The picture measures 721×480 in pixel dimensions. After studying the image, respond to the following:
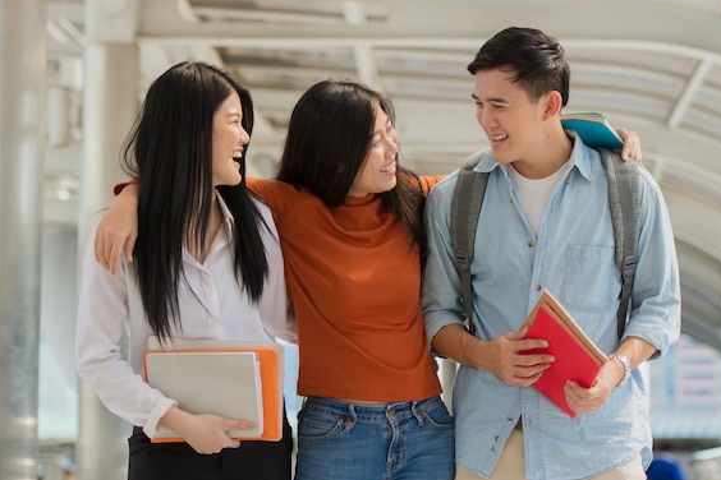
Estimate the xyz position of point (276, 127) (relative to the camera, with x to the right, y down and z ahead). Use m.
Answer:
(-1.17, -1.58, 32.69)

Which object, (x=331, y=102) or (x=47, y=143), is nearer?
(x=331, y=102)

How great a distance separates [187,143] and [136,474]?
89 cm

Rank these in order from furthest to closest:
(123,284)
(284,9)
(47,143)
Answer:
(47,143) > (284,9) > (123,284)

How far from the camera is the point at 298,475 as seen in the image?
22.0 feet

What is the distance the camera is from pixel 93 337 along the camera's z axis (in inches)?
239

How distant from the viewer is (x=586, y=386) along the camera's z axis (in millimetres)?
6168

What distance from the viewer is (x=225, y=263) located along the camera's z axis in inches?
251

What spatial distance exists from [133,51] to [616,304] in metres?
13.6

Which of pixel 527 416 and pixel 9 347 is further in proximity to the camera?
pixel 9 347

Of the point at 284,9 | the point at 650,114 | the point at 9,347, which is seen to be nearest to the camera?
the point at 9,347

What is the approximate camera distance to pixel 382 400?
662 centimetres

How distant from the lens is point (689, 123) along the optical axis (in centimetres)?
2842

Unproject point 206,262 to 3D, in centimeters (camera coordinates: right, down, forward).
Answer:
(-42, 6, 633)

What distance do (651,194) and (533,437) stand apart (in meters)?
0.80

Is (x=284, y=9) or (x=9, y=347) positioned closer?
(x=9, y=347)

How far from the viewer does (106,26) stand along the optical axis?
65.1 ft

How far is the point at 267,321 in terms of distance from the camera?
682 centimetres

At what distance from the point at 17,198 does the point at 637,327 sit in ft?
21.6

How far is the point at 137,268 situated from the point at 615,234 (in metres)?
1.42

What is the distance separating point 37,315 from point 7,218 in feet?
2.65

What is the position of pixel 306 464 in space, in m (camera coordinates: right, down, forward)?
(-0.15, 0.64, 6.65)

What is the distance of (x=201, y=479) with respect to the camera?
6.13 m
